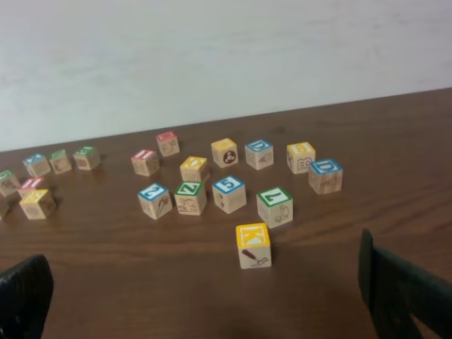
- fingertip plane to the lone yellow block near (252, 246): 16 centimeters
- side offset the lone yellow block near (252, 246): right by 5 centimeters
